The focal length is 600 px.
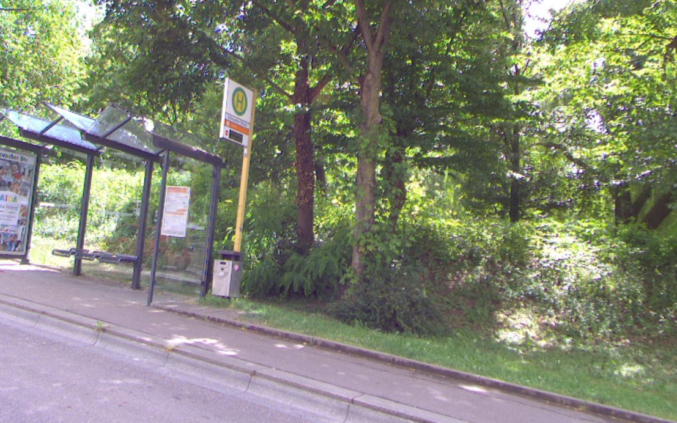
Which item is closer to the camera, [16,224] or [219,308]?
[219,308]

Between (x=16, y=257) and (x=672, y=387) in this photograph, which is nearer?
(x=672, y=387)

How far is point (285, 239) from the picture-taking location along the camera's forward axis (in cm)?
1499

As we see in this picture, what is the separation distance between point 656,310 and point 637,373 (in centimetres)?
302

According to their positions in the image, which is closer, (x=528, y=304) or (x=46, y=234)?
(x=528, y=304)

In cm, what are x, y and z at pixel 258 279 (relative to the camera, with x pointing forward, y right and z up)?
(1167, -158, -127)

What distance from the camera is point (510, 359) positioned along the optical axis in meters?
9.15

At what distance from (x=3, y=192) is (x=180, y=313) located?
5316 mm

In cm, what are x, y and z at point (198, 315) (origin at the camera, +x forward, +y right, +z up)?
(815, -195, -138)

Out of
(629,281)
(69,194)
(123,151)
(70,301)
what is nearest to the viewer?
(70,301)

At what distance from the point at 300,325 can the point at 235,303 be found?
1.56 m

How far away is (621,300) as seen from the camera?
1191 centimetres

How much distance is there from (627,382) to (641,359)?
2.13 meters

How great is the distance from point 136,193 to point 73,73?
724 centimetres

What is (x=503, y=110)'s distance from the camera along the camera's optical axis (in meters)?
12.2

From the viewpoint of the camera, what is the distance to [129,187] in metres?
19.3

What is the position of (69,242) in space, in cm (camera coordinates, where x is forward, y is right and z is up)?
(1607, -752, -84)

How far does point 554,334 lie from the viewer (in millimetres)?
10854

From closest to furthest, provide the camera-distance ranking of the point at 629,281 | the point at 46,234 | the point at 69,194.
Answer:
the point at 629,281, the point at 46,234, the point at 69,194

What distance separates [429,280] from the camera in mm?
13027

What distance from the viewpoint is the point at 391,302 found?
9573 millimetres

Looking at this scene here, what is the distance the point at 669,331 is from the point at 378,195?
5.23 metres

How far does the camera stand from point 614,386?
25.0 ft
